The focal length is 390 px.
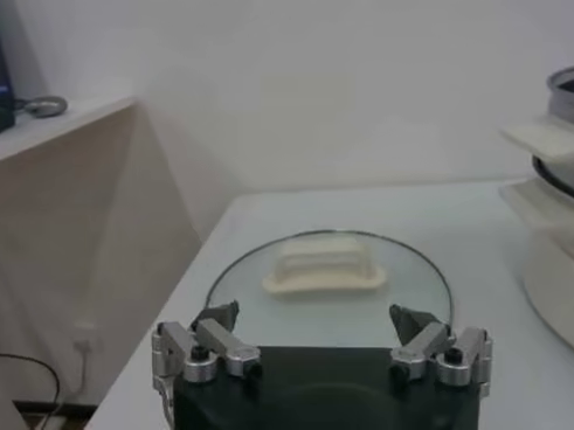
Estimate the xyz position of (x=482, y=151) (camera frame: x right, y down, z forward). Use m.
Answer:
(0.326, -0.106, 0.633)

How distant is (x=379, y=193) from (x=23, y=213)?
2.470 ft

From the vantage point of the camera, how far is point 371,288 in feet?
1.398

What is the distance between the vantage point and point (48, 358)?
105.3cm

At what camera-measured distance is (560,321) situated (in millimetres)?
317

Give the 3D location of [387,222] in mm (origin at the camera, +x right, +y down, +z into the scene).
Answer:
(148, 11, 563)

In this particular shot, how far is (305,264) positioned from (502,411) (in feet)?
0.720

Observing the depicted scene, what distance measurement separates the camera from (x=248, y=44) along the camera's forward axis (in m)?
0.624

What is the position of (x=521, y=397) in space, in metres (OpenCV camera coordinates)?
(0.181, 0.140, 0.286)

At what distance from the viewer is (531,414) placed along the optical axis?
0.274m

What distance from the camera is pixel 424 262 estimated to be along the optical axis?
46.0 centimetres

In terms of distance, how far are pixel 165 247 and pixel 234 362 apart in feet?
2.349

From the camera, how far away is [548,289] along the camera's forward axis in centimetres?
32.8

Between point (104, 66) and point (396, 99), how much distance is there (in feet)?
1.648

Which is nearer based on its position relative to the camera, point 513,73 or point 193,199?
point 513,73

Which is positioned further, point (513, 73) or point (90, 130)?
point (90, 130)

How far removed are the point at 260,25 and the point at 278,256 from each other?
0.390 m

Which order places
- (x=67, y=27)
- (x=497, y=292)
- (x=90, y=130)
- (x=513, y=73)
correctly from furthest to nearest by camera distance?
(x=90, y=130) → (x=67, y=27) → (x=513, y=73) → (x=497, y=292)

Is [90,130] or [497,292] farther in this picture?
[90,130]

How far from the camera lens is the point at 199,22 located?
2.043 ft

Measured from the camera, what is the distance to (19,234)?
34.50 inches

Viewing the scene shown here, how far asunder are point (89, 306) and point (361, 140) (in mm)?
753

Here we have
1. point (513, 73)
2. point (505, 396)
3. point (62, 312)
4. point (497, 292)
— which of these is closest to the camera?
point (505, 396)
